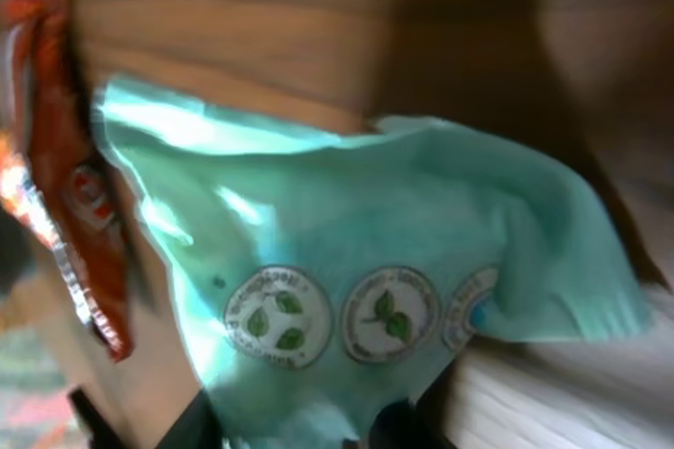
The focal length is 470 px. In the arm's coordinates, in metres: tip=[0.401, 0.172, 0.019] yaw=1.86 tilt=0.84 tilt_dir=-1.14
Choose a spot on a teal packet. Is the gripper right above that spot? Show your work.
Teal packet: at (359, 249)
Where the gripper would land: (386, 345)
Gap right in the picture ≈ 0.005 m, after correcting for the viewing angle (in raw pixels, the point is left of the landing spot)
Gap up in the picture ≈ 0.038 m
Picture right, in the arm's axes = (cos(yaw), sin(yaw)) = (cos(1.86), sin(1.86)) = (-0.285, 0.958)
Picture up, in the arm's axes = (-sin(yaw), cos(yaw)) = (-0.958, -0.285)
Move = gap right * picture right + gap up * picture up = 0.005 * (-0.285, 0.958) + 0.038 * (-0.958, -0.285) = (-0.038, -0.006) m
Target = tip + move = (0.401, 0.172) + (-0.038, -0.006) = (0.363, 0.166) m
Distance to move = sqrt((-0.038)^2 + (-0.006)^2) = 0.038 m
Lined up (within 0.02 m)? 0.038 >= 0.02, so no
